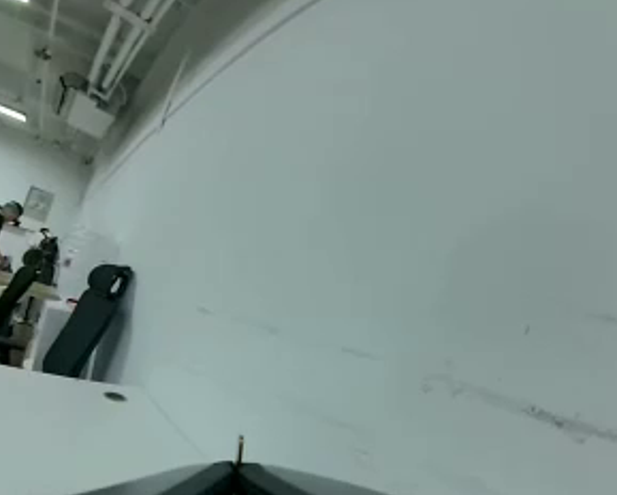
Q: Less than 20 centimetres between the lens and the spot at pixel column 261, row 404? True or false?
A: false
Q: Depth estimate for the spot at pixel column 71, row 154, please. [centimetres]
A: 484.8 centimetres
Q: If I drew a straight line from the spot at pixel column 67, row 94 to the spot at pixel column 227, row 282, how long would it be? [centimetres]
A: 399.7 centimetres
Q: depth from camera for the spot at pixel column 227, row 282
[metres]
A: 0.765 metres
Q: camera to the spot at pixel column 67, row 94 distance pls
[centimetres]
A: 310.3 centimetres
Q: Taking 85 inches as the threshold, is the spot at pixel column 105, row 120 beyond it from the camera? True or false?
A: true
